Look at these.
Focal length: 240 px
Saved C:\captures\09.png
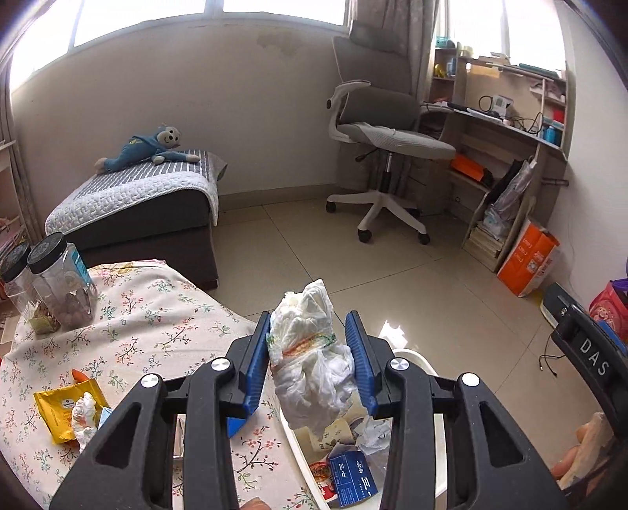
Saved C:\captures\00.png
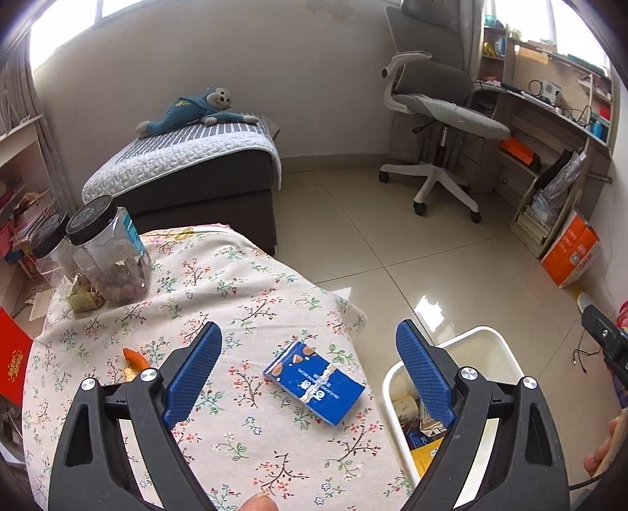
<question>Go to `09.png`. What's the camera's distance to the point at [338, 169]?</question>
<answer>1365 millimetres</answer>
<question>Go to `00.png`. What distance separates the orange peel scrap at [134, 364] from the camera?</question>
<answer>229 millimetres</answer>
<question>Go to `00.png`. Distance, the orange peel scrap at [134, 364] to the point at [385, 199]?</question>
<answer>1083 millimetres</answer>
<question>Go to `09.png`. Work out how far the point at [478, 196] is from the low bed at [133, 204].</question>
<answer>1718 millimetres</answer>
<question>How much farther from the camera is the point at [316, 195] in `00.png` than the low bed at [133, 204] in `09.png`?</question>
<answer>591 millimetres</answer>
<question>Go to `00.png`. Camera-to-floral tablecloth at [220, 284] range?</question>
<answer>333 millimetres</answer>
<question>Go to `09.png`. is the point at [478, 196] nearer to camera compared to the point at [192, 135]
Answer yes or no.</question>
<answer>no</answer>
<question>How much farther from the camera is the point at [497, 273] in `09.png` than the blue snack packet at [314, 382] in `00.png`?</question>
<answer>715 millimetres</answer>
